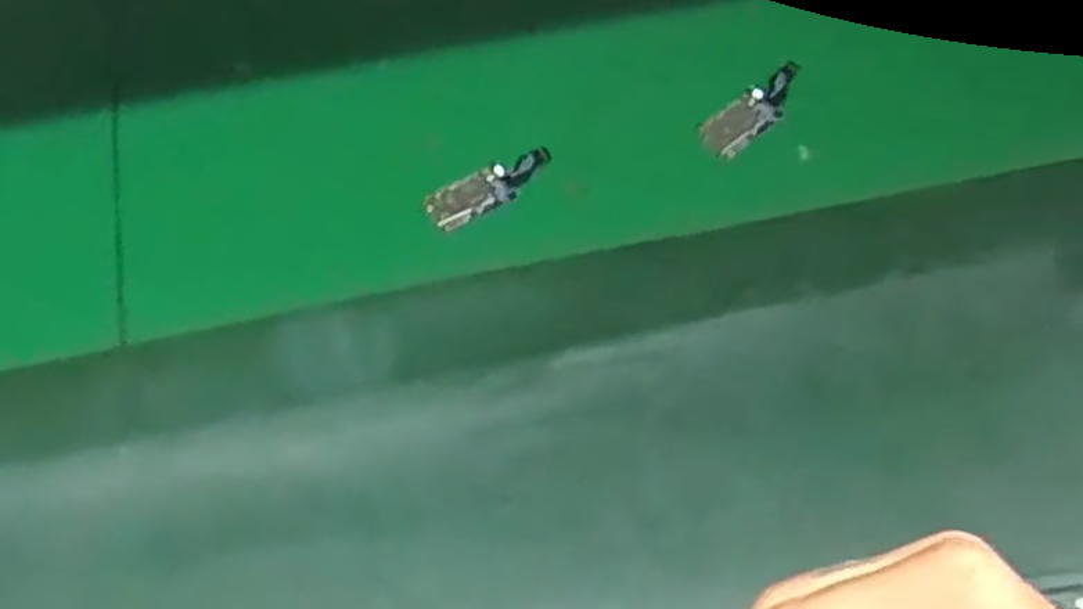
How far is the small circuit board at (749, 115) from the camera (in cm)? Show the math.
Edge pixels: (703, 146), (800, 67)
Physical size: about 5.7 cm
Size in the image = sqrt((800 - 703)^2 + (146 - 67)^2) = 125 px
Focal length: about 1010 px
Depth = focal length * physical size / size in the image = 1010 * 5.7 / 125 = 46.1 cm
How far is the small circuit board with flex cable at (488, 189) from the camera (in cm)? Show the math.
Edge pixels: (429, 218), (551, 156)
Physical size: about 6.1 cm
Size in the image = sqrt((551 - 429)^2 + (218 - 156)^2) = 137 px
Depth = focal length * physical size / size in the image = 1010 * 6.1 / 137 = 45.0 cm
